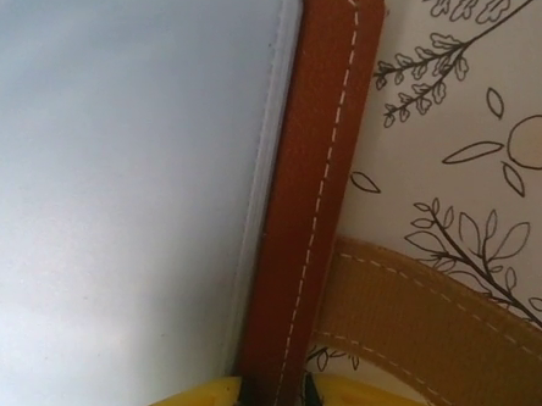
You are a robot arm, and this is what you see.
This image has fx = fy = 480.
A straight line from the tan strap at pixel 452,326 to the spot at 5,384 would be 3.3in long.
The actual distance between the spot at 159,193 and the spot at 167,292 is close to 0.7in.
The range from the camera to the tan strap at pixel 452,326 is 3.1in.
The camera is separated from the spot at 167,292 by 3.2in.
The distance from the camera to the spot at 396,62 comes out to 3.0in.
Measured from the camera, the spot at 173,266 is 3.2in away.
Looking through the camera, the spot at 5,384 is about 3.6in away.
